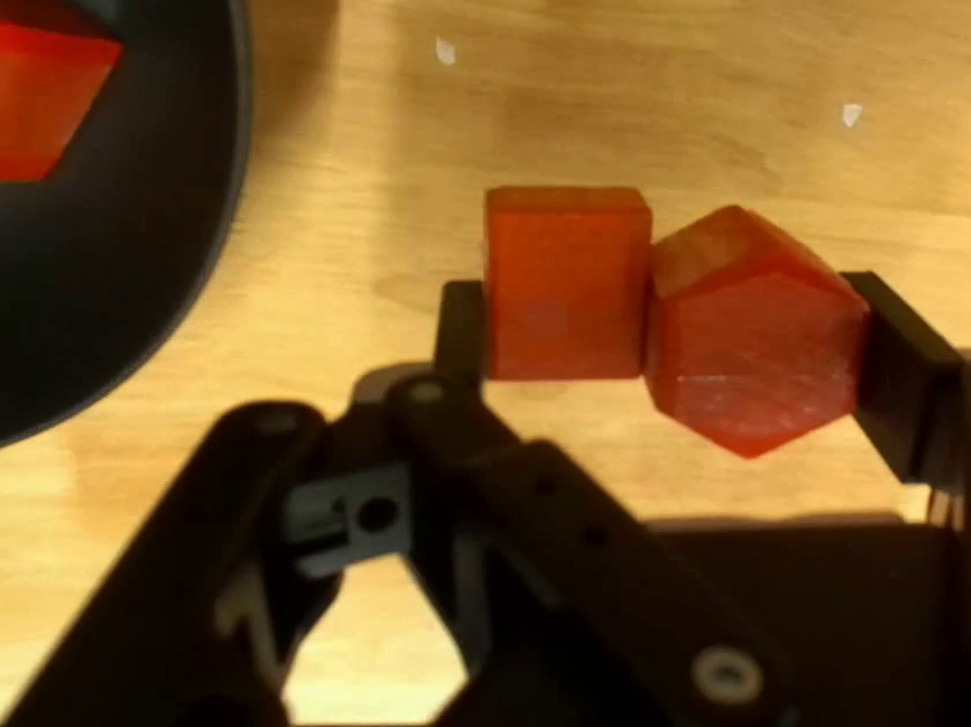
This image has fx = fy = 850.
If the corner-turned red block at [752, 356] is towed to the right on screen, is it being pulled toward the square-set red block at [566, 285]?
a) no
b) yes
a
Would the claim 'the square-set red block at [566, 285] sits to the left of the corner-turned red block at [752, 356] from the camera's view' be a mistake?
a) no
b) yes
a
